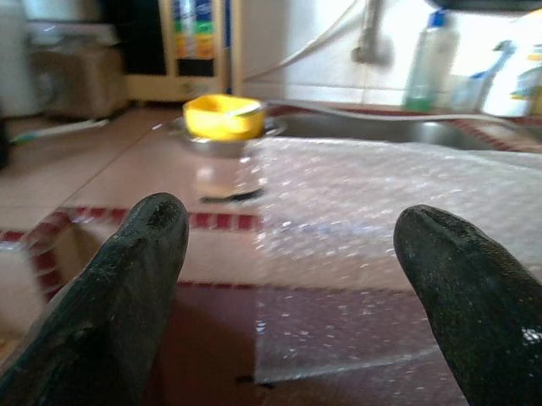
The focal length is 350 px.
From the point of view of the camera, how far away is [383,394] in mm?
495

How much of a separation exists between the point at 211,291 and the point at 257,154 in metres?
0.159

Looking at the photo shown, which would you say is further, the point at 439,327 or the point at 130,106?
the point at 130,106

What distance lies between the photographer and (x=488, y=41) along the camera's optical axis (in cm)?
77.7

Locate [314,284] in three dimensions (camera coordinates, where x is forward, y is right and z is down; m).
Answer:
(0.340, 0.039, 0.083)

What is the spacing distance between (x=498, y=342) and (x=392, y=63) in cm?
84.7

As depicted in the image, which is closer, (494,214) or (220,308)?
(494,214)

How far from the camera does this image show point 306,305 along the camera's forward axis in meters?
0.361

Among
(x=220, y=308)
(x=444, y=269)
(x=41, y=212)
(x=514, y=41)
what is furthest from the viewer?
(x=514, y=41)

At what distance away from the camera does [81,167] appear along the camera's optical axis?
0.415m

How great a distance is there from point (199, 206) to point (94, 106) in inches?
13.47

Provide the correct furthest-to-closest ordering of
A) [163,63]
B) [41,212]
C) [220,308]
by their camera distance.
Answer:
[163,63], [220,308], [41,212]

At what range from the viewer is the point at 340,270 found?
32.4 centimetres

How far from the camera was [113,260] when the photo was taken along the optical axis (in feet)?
0.216

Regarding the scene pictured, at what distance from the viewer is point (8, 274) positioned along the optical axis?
29.3 centimetres

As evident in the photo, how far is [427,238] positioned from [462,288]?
0.016m

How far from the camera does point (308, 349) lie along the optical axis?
0.400m

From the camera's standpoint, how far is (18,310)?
1.025ft

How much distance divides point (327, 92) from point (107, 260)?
822 mm

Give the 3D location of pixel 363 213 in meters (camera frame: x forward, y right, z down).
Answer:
(0.320, 0.083, 0.012)

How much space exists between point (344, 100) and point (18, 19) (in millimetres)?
643

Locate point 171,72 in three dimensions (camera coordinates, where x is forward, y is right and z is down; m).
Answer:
(0.633, -0.193, -0.239)

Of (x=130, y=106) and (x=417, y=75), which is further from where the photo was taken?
(x=417, y=75)
